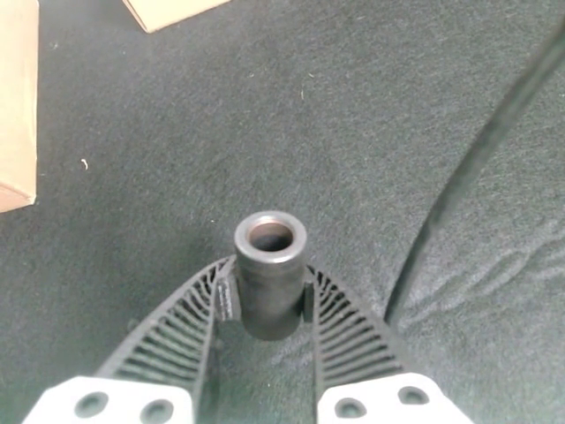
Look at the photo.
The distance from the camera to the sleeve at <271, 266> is 10.3 cm.
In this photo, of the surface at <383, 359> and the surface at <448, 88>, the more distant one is the surface at <448, 88>.
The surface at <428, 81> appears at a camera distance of 18.8 cm.
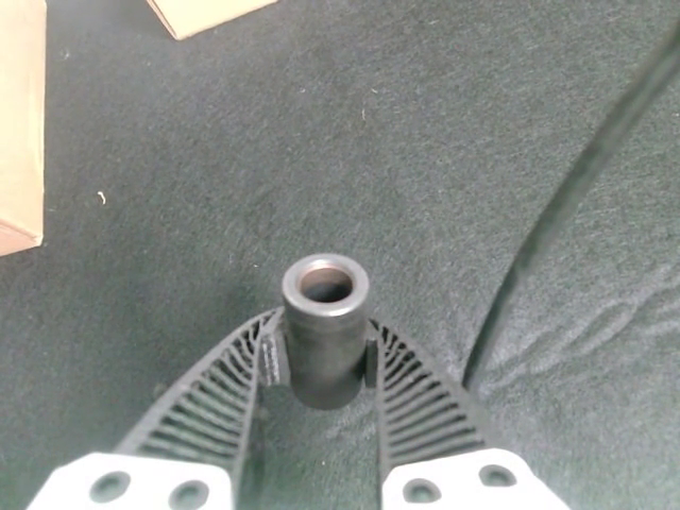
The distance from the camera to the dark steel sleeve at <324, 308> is 10.2 cm.
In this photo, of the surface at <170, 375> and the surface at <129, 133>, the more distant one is the surface at <129, 133>.
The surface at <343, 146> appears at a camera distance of 19.6 cm.
